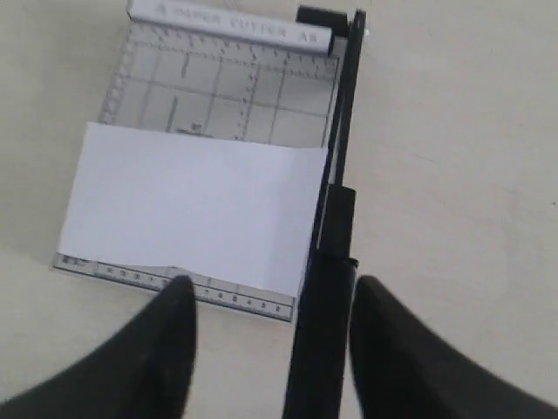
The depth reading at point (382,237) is 33.7 centimetres.
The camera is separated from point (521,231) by 33.3 centimetres.
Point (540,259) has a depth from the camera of 32.7 centimetres.
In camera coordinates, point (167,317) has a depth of 9.1 centimetres.
